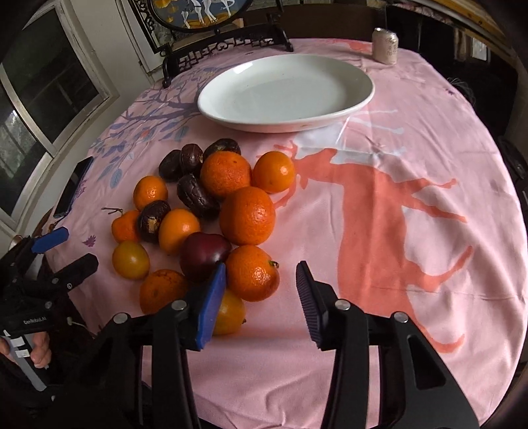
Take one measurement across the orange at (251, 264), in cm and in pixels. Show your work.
Real size ≈ 3.6 cm
Edge pixels: (250, 244), (255, 301)
Size in pixels = √((255 - 250)² + (301 - 244)²) = 57 px
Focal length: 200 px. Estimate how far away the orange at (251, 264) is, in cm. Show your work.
Depth = focal length · real size / size in pixels = 200 · 3.6 / 57 = 12.6 cm
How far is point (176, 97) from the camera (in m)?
0.38
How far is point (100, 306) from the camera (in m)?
0.15
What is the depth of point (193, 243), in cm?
13.4
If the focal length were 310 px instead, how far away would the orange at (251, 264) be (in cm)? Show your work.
Depth = focal length · real size / size in pixels = 310 · 3.6 / 57 = 19.6 cm
